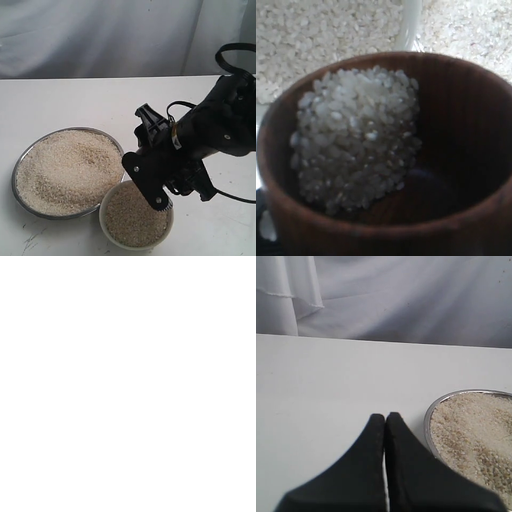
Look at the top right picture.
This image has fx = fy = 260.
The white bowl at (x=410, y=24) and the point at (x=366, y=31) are 2.7 centimeters apart.
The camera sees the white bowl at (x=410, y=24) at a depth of 14.9 centimeters.
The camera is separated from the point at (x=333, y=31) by 13.4 centimeters.
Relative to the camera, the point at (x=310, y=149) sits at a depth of 9.0 centimeters.
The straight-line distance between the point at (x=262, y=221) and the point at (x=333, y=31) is 9.5 centimeters.
